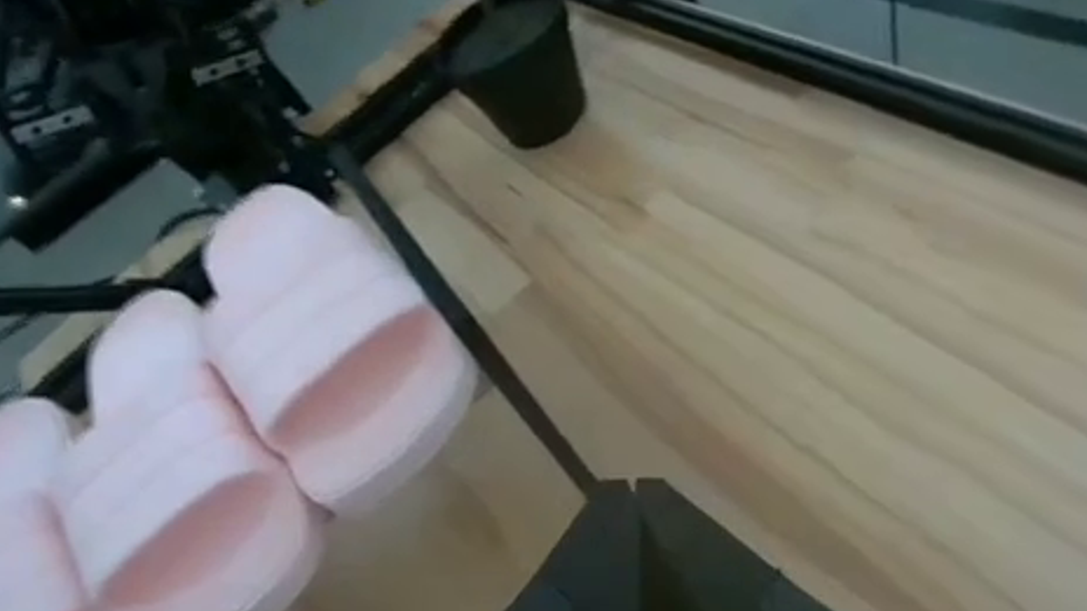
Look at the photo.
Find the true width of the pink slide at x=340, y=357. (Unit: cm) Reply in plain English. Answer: In reality, the pink slide at x=340, y=357 is 9 centimetres wide.
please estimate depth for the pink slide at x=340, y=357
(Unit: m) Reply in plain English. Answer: The pink slide at x=340, y=357 appears at a camera distance of 0.32 metres.
